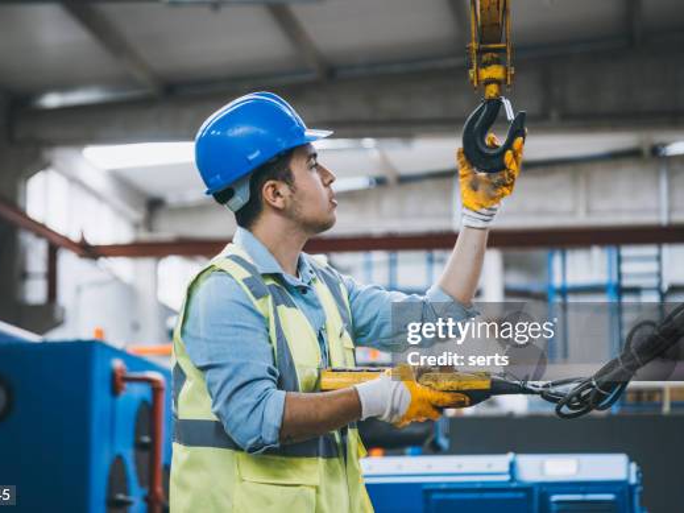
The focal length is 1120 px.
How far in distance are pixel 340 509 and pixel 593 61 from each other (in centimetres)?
1022

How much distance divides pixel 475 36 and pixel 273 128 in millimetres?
503

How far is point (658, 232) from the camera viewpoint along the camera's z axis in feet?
37.3

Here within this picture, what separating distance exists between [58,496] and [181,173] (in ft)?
41.6

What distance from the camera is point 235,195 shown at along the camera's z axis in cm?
264

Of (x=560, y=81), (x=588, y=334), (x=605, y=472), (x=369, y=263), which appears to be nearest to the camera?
(x=588, y=334)

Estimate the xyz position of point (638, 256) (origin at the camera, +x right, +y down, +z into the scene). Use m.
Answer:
(4.25, 0.00, 16.15)

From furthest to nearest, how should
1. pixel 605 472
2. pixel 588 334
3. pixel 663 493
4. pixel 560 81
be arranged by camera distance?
pixel 560 81 > pixel 663 493 > pixel 605 472 > pixel 588 334

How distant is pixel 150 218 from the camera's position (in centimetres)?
1778

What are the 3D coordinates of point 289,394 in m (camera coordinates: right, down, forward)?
(-0.10, 0.28, 2.23)

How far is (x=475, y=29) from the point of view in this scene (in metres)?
2.54

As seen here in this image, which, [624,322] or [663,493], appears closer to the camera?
[624,322]

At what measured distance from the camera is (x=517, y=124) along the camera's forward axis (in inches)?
96.0

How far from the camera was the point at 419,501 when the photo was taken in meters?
3.83

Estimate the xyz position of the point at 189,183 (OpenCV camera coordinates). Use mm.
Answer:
(-2297, -1089, 16800)

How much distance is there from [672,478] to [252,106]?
501 cm

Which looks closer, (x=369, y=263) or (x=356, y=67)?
(x=356, y=67)

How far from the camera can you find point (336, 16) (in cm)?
1081

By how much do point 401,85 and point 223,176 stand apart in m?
9.75

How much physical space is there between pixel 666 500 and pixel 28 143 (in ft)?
27.5

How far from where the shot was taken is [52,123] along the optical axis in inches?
494

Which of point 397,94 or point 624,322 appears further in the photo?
point 397,94

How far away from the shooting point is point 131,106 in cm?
1241
